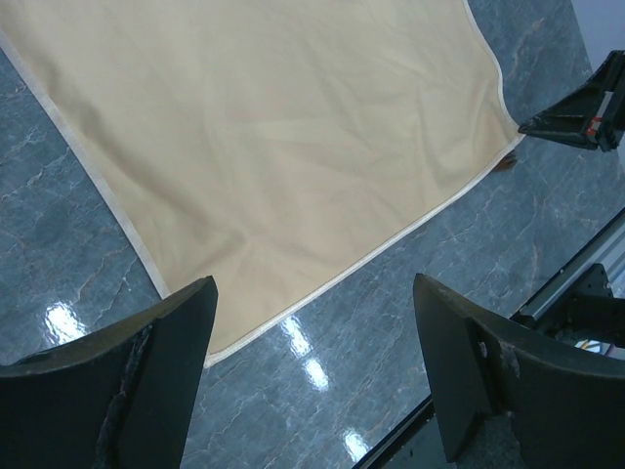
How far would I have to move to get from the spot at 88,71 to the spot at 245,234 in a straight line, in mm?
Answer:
175 millimeters
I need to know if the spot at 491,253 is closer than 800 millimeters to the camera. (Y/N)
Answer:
Y
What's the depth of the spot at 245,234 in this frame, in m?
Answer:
0.343 meters
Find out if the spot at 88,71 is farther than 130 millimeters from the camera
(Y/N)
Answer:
Y
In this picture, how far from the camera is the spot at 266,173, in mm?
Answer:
353 millimeters
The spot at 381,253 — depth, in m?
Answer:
0.410 meters
